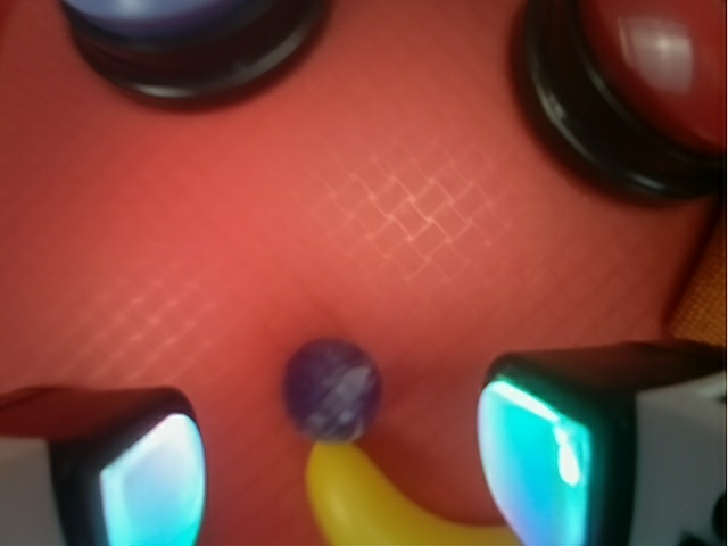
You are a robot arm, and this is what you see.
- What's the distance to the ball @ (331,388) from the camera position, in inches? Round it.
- ~3 in.
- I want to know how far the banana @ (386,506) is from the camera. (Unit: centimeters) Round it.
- ~9 cm.
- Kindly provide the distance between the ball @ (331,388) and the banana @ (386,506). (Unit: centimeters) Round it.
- ~4 cm.
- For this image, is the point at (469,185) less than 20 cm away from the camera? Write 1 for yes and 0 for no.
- 1
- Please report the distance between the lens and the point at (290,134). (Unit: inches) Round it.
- ~4 in.
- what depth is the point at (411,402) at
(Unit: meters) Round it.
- ~0.11 m.
